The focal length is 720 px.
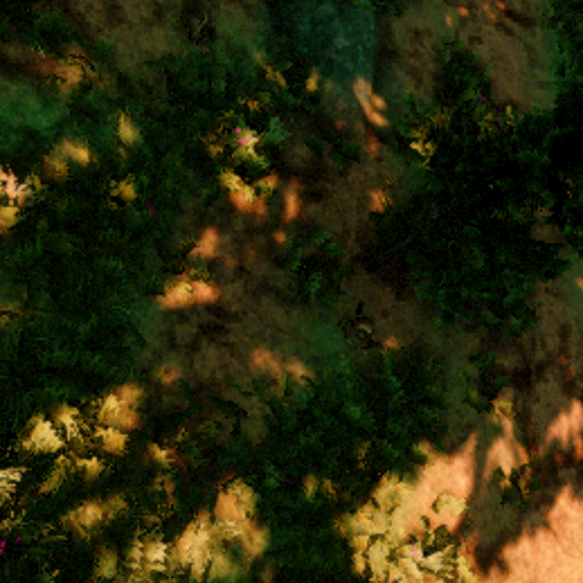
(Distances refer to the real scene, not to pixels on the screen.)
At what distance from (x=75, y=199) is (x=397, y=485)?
378 cm

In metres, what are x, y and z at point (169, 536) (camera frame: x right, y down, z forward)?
(-0.87, 1.75, 5.08)

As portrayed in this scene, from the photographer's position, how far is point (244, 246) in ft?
21.2

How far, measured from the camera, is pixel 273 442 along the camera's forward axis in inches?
234

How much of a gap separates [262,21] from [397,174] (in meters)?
2.21

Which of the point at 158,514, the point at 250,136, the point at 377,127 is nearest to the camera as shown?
the point at 158,514

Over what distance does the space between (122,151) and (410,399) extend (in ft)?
11.6

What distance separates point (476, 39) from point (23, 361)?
8.17 meters

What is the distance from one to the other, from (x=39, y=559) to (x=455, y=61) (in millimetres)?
7916

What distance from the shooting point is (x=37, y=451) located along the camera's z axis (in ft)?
14.9

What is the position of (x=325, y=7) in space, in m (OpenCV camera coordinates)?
(0.35, -2.98, 7.65)

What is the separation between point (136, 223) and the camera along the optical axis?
17.9ft

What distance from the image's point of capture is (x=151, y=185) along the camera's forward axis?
5743mm

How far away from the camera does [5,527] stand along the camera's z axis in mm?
4068

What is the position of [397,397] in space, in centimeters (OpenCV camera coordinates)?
(102, 103, 697)

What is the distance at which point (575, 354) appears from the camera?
9249mm

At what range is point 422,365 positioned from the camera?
7.24 metres

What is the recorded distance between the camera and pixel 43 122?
5310 millimetres

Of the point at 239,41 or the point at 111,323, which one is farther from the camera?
the point at 239,41

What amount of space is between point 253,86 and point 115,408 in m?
3.59

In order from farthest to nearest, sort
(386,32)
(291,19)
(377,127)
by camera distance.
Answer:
1. (386,32)
2. (377,127)
3. (291,19)

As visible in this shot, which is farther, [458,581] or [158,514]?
[458,581]

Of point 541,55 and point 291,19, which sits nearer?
point 291,19
